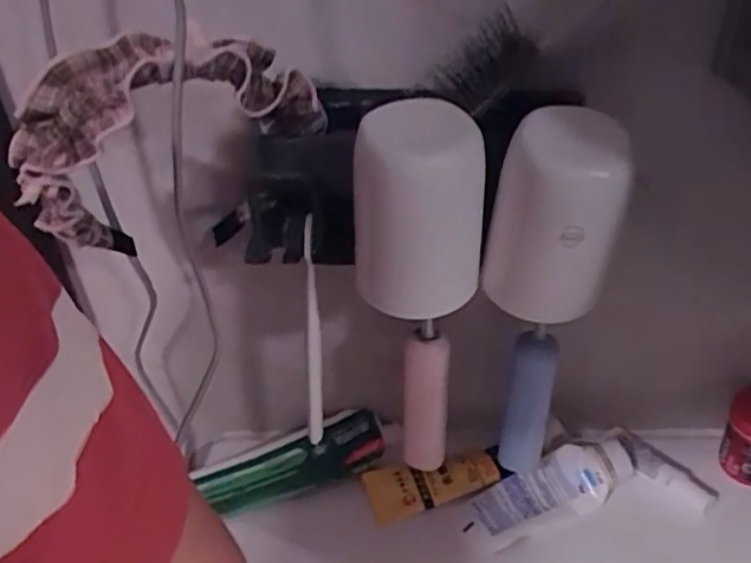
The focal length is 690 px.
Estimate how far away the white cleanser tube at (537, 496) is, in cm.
55.2
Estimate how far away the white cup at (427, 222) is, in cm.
32.7
